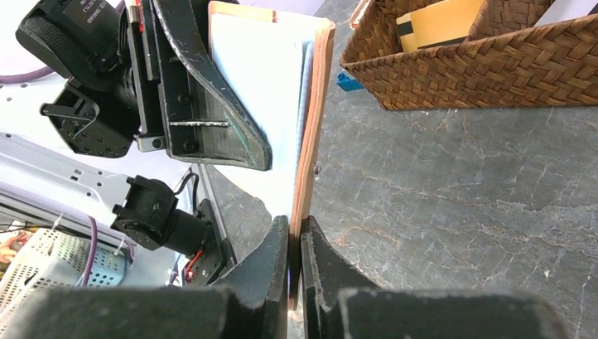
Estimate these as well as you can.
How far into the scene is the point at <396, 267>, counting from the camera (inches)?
Seen from the camera, the point at <396, 267> lies at a depth of 11.6 in.
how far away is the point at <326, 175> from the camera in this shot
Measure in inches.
The point at <326, 175> sits 17.0 in from the camera.
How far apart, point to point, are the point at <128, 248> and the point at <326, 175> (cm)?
The point at <128, 248> and the point at <326, 175> sit about 63.1 cm from each other.
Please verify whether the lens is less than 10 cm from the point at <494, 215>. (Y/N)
N
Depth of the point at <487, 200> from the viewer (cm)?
The depth of the point at <487, 200> is 26.5 cm.
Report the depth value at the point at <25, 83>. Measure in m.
Looking through the camera, the point at <25, 83> is about 0.337 m away.
